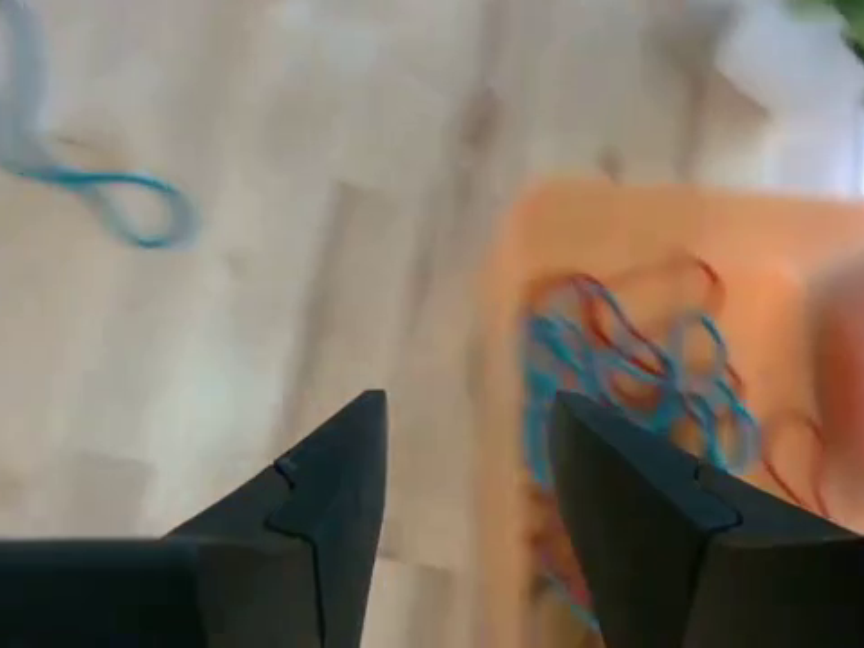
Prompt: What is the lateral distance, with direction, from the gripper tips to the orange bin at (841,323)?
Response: right by 190 mm

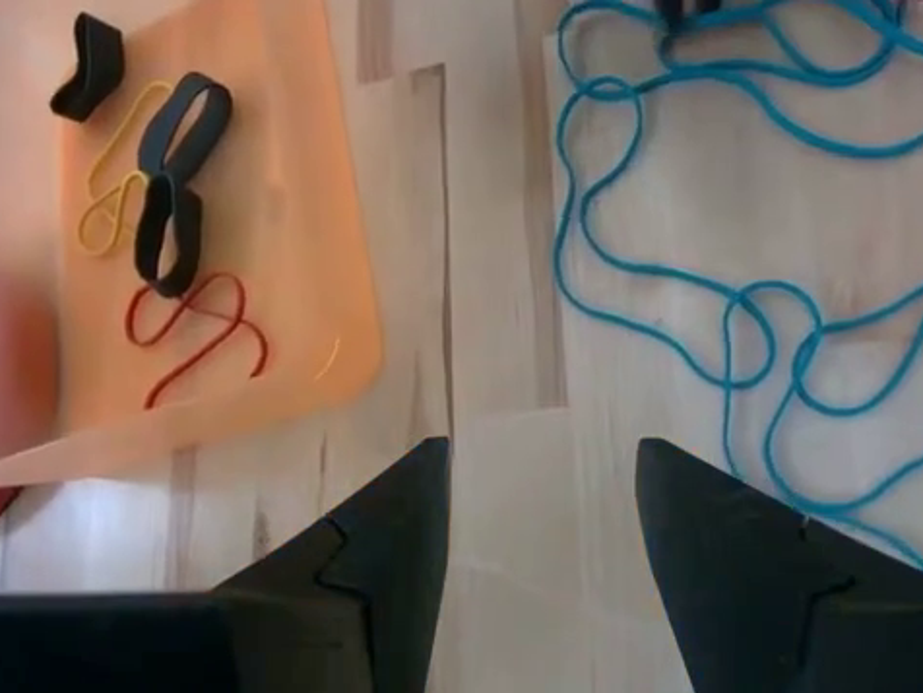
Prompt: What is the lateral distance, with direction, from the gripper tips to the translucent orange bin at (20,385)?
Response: left by 226 mm

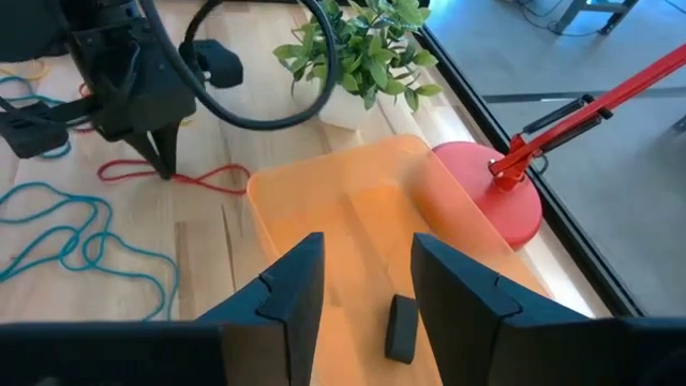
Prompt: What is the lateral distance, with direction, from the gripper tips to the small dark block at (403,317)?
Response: right by 41 mm

